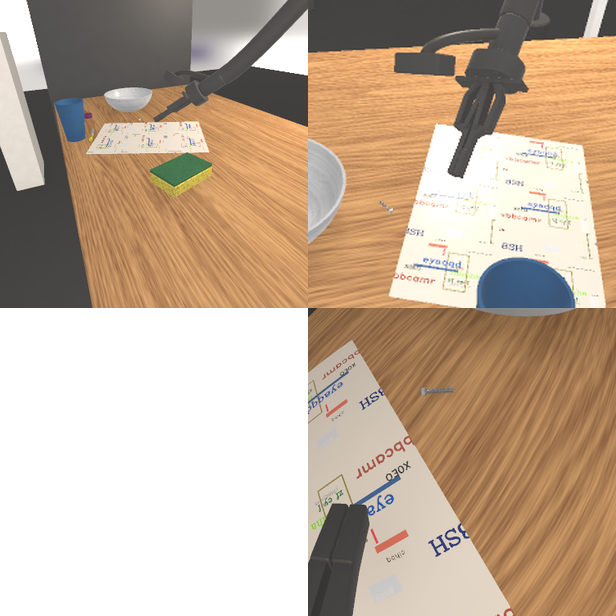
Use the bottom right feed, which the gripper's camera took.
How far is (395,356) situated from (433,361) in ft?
0.107

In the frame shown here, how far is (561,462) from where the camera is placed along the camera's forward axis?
0.394 feet

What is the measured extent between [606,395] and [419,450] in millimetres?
117

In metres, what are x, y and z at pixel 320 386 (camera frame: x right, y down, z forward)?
(-0.117, -0.064, 0.176)

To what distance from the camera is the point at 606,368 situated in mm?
135

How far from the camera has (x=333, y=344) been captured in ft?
0.649

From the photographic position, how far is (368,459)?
14.0 centimetres

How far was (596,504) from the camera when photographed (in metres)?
0.109

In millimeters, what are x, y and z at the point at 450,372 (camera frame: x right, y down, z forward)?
(-6, -58, 154)

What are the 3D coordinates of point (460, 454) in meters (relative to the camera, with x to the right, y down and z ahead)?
(-0.001, -0.004, 0.132)

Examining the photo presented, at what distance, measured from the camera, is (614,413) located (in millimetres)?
124

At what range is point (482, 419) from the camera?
137 millimetres

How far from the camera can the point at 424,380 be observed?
15.5cm

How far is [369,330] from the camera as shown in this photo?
19.2cm
